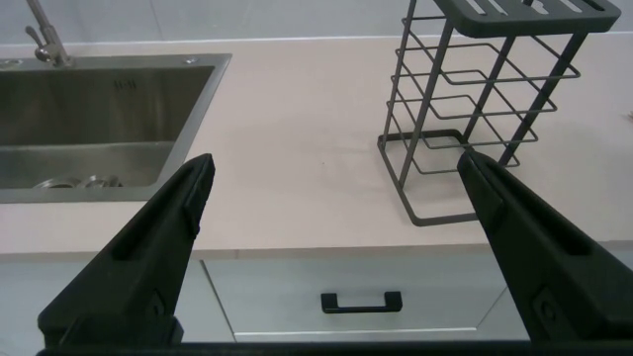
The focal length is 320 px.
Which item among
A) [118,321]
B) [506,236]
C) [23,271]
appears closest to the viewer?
[118,321]

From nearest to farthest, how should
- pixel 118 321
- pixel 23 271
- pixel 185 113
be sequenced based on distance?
pixel 118 321 → pixel 23 271 → pixel 185 113

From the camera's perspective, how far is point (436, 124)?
516mm

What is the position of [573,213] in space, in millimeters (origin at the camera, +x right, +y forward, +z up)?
(306, 382, -43)

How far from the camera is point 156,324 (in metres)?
0.076

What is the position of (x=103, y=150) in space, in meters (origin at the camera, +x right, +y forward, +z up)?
(-0.457, 0.681, 0.057)

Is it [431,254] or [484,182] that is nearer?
[484,182]

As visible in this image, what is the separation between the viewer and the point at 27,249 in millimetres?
337

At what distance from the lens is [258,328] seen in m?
0.441

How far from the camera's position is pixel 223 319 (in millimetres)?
417

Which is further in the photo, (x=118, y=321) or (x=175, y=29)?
(x=175, y=29)

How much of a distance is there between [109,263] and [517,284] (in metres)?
0.109

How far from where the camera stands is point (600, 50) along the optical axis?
2.425 feet

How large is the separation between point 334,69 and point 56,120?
23.30 inches

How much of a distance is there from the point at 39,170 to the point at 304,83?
562mm

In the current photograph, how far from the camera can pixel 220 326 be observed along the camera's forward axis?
1.419 feet

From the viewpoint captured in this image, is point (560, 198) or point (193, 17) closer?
point (560, 198)

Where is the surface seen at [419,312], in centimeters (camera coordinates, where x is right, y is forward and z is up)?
(13.5, 42.2, -17.8)

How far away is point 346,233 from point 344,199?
0.052 meters

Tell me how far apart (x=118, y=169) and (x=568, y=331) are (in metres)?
0.733

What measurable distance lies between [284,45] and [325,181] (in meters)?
0.432

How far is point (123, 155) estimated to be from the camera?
0.670m

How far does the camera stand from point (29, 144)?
0.694m
